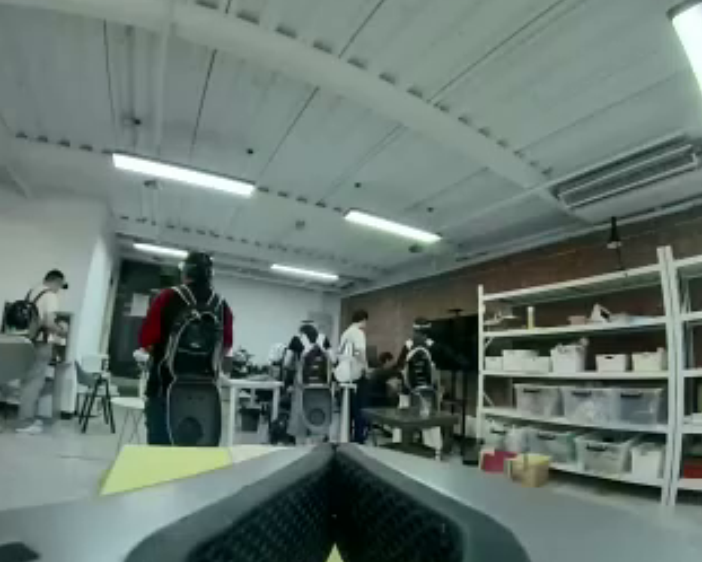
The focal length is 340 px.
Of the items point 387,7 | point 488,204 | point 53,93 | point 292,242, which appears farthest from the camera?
point 292,242

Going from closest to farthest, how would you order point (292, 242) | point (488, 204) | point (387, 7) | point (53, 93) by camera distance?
point (387, 7)
point (53, 93)
point (488, 204)
point (292, 242)

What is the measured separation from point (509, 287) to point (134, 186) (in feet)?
15.904

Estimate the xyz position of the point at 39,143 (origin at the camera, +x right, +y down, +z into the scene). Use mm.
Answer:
(-3149, -1409, 2570)

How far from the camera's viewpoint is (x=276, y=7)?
158.7 cm

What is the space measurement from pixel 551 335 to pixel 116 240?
6.217 meters

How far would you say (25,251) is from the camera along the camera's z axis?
127.67 inches

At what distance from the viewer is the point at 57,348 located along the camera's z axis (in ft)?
10.594

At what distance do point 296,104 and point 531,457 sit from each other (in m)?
3.657

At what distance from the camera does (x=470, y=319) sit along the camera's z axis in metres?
4.263

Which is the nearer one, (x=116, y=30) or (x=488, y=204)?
(x=116, y=30)

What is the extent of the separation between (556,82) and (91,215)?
5.156 m

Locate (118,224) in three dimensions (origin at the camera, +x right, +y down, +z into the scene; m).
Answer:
(-3.604, -0.883, 4.631)

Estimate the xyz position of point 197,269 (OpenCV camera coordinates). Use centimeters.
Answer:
(-95.2, -7.1, 200.1)

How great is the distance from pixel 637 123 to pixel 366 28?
2.234 m

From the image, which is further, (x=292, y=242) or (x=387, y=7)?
(x=292, y=242)

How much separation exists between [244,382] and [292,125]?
266.6cm

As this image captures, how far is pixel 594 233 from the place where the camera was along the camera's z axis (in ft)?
10.942

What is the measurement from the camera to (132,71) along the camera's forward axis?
6.355ft

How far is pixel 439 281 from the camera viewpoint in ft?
17.487

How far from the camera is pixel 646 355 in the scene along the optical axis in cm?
230.0

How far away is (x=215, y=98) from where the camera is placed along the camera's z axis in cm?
229.2

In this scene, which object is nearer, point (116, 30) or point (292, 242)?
point (116, 30)
